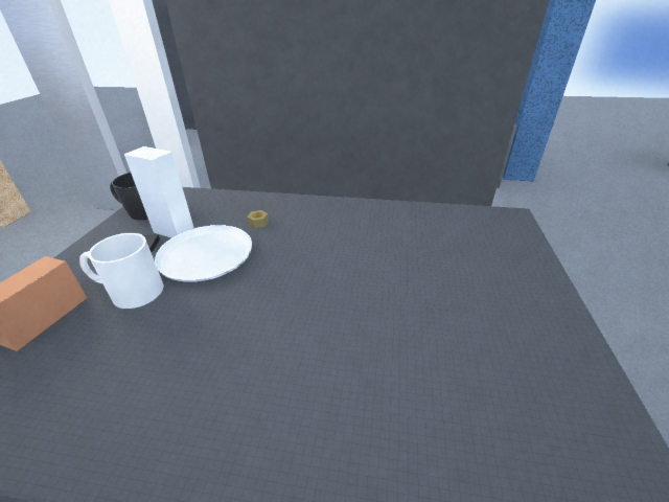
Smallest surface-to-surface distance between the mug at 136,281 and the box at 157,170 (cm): 12
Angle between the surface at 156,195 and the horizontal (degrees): 90
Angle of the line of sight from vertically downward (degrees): 54
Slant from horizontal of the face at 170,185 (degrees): 90
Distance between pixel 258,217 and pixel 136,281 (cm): 30
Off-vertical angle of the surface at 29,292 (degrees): 1
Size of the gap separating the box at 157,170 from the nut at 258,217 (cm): 11
